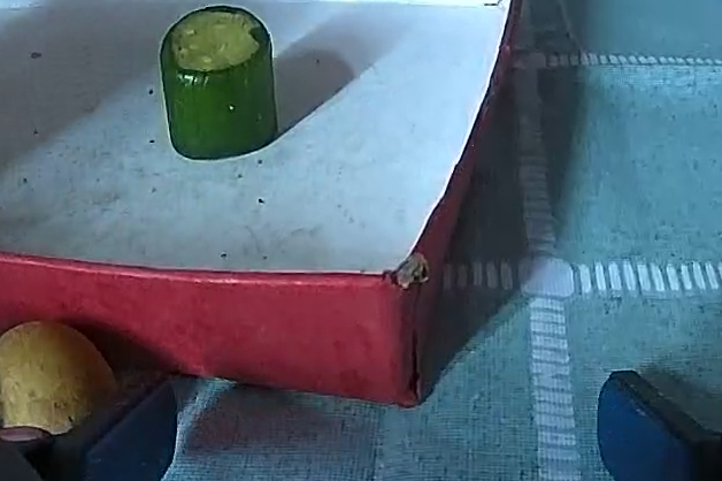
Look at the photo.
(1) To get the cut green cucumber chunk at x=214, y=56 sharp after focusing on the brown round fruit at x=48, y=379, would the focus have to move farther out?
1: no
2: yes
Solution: 2
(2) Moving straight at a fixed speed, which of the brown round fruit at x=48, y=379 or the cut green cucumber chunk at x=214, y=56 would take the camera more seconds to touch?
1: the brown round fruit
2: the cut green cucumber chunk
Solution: 2
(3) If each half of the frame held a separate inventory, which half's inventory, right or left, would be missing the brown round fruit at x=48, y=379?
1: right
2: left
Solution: 1
